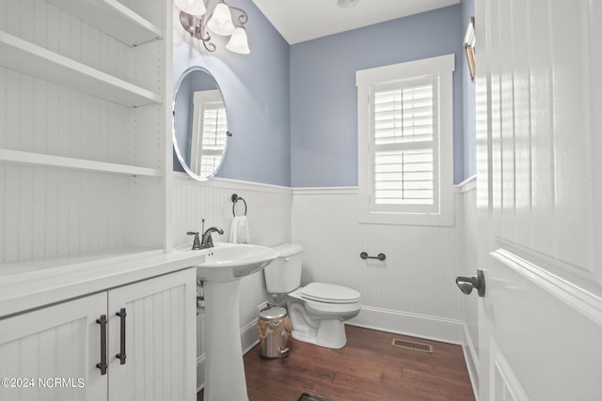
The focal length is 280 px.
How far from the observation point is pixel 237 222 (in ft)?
6.37

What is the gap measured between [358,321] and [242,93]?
2235 mm

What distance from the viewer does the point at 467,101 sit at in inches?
81.0

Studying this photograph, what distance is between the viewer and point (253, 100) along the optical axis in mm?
2342

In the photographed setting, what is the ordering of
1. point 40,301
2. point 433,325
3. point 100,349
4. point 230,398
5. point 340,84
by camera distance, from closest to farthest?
point 40,301 < point 100,349 < point 230,398 < point 433,325 < point 340,84

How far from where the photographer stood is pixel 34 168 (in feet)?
3.17

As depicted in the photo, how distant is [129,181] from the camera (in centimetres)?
126

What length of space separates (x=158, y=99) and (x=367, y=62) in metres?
2.10

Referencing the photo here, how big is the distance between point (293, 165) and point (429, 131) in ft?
4.34

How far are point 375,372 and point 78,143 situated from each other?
2.09 meters

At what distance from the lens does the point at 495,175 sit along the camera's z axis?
0.60m

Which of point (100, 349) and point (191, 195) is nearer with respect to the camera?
point (100, 349)

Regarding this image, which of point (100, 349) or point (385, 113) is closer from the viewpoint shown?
point (100, 349)

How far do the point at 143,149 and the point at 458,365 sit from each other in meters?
2.37

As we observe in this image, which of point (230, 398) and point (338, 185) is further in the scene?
point (338, 185)

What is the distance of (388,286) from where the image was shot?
2492mm

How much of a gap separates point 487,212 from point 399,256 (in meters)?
1.90

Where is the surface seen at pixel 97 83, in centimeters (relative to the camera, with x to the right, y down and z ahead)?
(-75, -43, 103)

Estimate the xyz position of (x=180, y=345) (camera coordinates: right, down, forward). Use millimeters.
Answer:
(-464, 556, 1067)

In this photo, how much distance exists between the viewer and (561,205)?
0.33 meters

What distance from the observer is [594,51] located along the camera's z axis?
0.89 feet

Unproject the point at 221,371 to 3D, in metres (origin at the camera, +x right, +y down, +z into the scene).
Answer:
(-0.41, 0.88, 1.43)

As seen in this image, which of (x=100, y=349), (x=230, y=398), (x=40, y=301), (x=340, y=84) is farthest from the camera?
(x=340, y=84)
